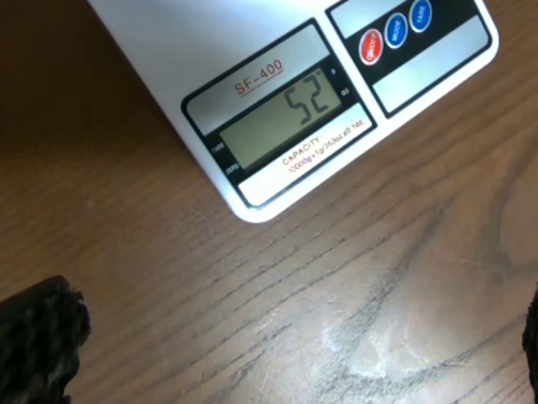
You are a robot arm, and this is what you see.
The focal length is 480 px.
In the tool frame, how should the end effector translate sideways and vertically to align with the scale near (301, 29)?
left: 0.3 centimeters, up: 2.8 centimeters
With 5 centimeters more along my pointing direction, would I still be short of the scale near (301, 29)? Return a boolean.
true
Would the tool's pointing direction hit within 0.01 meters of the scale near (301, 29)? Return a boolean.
false
